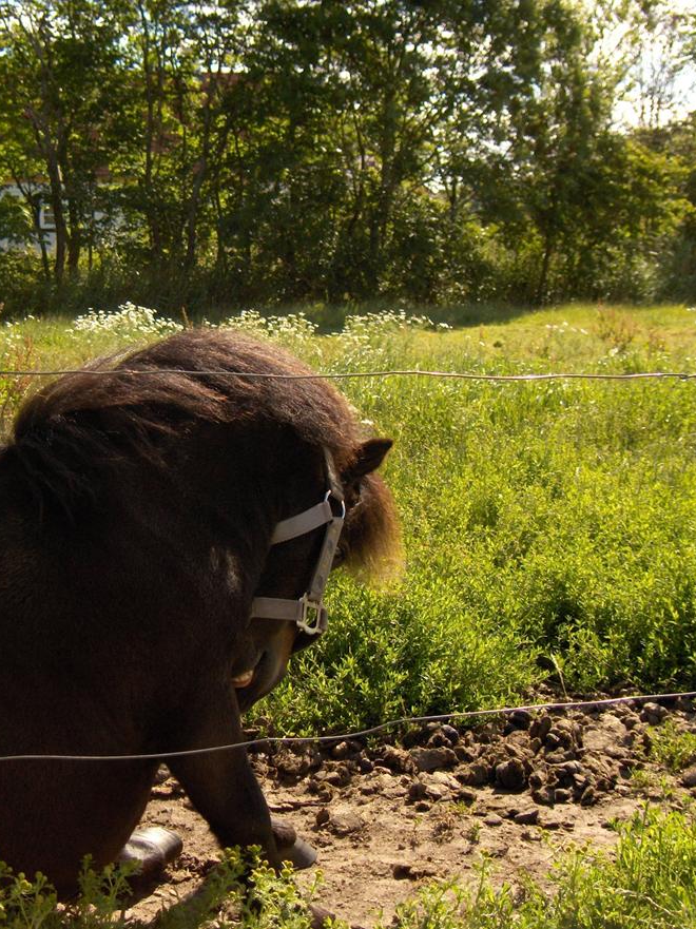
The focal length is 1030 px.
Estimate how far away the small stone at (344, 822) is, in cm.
392.4
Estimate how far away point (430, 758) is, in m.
4.340
